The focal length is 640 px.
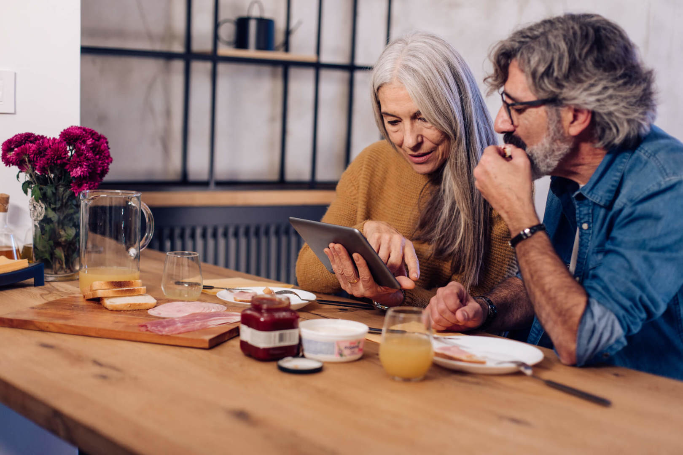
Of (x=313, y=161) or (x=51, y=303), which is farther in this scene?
(x=313, y=161)

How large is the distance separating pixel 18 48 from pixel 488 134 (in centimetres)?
135

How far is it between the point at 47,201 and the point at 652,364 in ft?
4.69

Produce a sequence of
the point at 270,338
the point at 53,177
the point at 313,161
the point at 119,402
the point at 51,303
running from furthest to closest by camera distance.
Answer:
the point at 313,161 → the point at 53,177 → the point at 51,303 → the point at 270,338 → the point at 119,402

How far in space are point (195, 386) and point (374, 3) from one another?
351cm

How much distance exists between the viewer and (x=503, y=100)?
4.60ft

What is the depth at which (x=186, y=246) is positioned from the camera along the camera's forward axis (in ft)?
11.3

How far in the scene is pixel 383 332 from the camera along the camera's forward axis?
0.98 m

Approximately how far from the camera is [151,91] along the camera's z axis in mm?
3402

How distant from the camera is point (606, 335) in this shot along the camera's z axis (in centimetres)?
109

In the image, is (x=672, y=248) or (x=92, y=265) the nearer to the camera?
(x=672, y=248)

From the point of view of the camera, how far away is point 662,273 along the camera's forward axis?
113 cm

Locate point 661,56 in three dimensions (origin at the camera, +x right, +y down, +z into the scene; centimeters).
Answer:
(190, -102, 382)

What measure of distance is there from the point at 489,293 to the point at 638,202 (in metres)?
0.42

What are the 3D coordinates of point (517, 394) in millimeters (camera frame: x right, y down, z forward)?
(263, 250, 959)

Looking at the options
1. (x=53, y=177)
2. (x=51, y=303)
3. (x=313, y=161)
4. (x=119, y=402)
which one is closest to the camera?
(x=119, y=402)

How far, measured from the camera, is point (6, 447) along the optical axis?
1.61 m

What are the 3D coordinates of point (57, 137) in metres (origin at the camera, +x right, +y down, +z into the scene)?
(-0.81, -0.26, 1.83)

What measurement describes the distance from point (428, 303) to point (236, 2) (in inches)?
102

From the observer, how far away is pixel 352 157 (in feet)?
13.5

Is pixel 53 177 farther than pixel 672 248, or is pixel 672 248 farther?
pixel 53 177

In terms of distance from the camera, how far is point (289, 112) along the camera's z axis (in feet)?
12.7

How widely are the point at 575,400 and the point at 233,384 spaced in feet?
1.66
